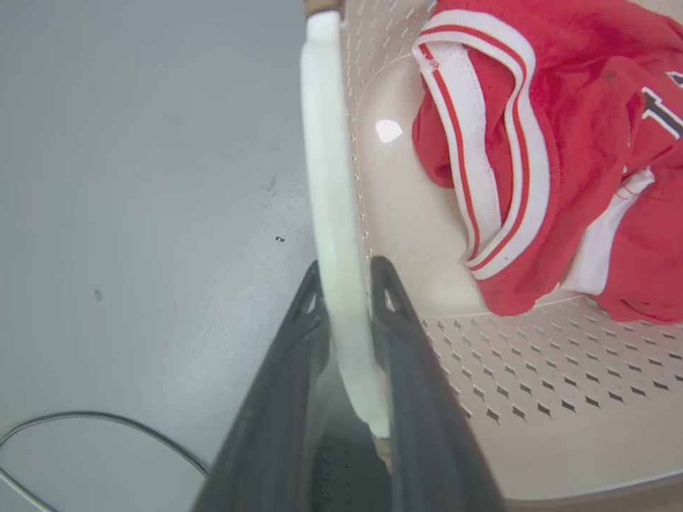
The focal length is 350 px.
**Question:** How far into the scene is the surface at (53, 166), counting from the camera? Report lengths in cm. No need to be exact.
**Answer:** 42

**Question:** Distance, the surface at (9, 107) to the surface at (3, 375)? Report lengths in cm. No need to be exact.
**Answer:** 32

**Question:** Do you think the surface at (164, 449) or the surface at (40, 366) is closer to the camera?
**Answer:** surface at (164, 449)

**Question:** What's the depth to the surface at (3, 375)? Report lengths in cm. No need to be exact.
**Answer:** 43

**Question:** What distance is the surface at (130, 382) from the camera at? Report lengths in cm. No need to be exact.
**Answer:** 42

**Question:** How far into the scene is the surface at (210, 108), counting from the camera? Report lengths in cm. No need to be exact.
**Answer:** 41

